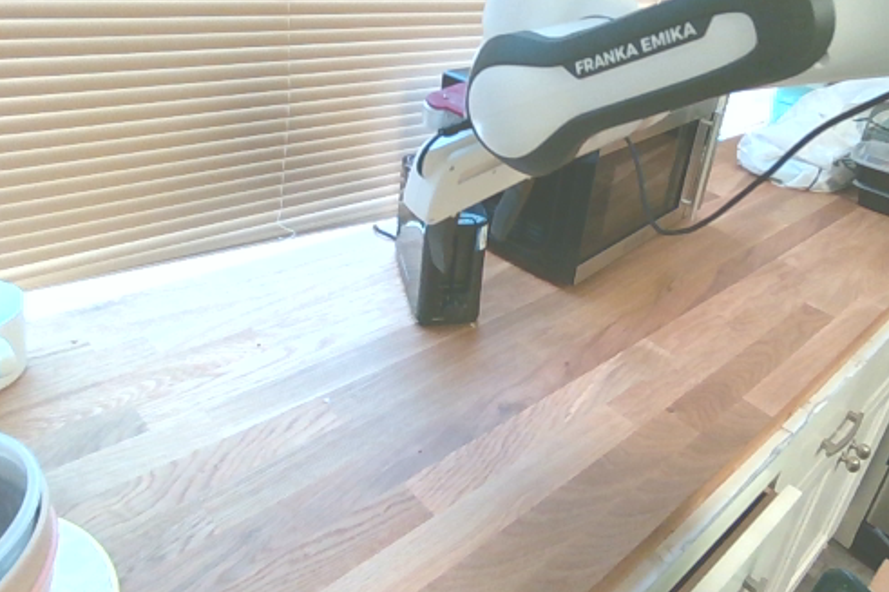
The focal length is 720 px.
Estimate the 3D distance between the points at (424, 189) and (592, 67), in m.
0.24
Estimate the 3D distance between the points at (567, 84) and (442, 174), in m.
0.19
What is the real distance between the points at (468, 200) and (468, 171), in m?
0.04
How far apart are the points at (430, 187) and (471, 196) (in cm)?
5.7
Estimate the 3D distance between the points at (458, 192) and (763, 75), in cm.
32.6
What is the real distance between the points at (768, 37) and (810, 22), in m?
0.02
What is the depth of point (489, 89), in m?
0.48
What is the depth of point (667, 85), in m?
0.42
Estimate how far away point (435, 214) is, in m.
0.63
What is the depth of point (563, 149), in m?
0.47
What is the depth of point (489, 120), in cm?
48.7
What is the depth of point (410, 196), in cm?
63.6
